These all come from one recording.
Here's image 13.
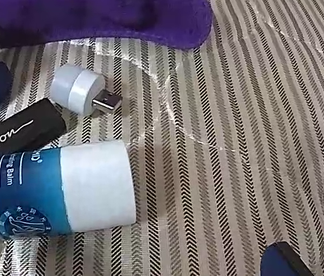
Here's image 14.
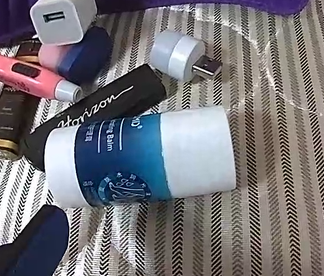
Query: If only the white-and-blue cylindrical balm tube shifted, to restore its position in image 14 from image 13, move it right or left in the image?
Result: right
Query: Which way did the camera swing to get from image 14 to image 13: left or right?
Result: right
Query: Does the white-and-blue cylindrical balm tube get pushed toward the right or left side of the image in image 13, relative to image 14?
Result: left
